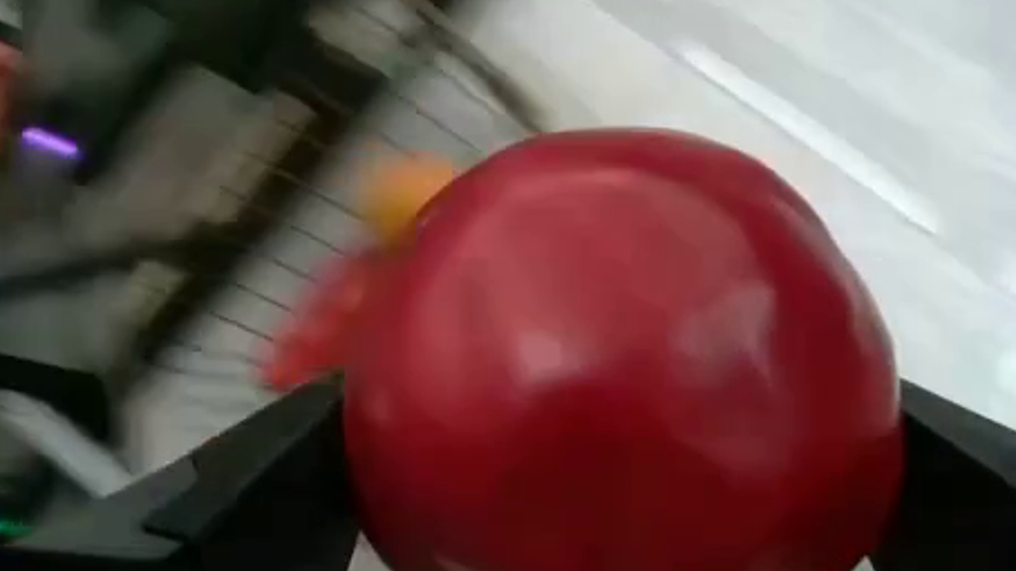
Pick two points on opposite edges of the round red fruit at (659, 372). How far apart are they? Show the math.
Actual size ≈ 6.1 cm
Opposite edges: (351, 362), (895, 380)
Size in the image = sqrt((895 - 351)^2 + (380 - 362)^2) = 544 px
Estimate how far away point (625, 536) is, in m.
0.075
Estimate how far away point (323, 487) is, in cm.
9.0
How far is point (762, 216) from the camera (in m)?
0.077
